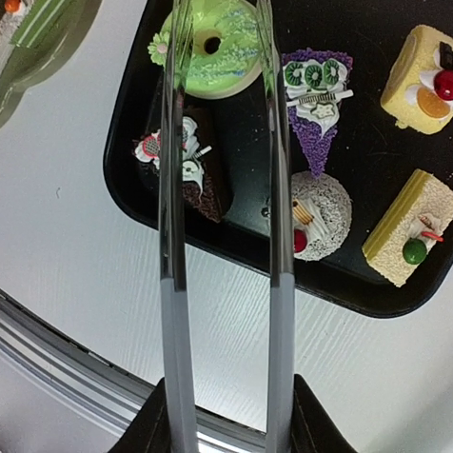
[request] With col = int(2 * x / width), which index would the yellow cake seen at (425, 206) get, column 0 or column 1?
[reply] Column 1.
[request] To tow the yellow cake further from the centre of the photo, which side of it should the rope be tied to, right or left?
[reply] Right.
